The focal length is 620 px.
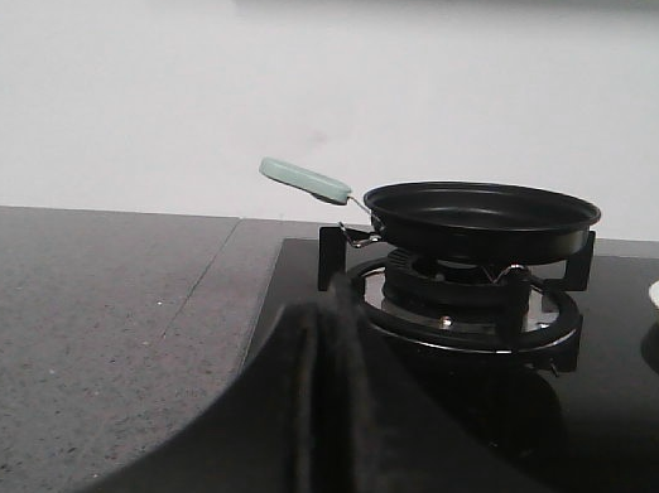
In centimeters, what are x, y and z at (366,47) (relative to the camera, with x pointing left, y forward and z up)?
(-4.2, 68.8, 22.5)

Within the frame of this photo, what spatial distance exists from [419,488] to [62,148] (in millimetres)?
754

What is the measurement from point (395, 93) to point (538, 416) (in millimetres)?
456

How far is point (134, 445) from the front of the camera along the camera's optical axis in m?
0.301

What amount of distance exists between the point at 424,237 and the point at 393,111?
1.159ft

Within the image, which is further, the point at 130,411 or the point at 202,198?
the point at 202,198

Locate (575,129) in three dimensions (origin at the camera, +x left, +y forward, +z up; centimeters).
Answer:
(-28.5, 71.5, 13.6)

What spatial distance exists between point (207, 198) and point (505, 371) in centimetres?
46.1

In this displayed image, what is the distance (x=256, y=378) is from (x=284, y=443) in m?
0.021

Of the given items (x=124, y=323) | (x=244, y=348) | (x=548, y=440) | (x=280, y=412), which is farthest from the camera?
(x=124, y=323)

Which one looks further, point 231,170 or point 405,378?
point 231,170

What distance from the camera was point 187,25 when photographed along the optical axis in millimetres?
682

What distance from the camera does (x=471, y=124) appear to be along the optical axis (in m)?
0.715

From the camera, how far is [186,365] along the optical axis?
0.381m

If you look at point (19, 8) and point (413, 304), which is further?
point (19, 8)

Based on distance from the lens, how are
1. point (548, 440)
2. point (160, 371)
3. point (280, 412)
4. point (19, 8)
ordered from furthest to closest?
point (19, 8)
point (160, 371)
point (548, 440)
point (280, 412)

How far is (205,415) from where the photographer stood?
0.242 feet

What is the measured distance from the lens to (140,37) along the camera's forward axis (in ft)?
2.251

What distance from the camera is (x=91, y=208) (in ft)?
2.458

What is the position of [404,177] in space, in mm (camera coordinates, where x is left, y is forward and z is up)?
(-90, 735, 83)

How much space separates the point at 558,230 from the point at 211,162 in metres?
0.460

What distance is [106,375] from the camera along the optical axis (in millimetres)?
365

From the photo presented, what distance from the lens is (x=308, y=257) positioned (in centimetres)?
59.2
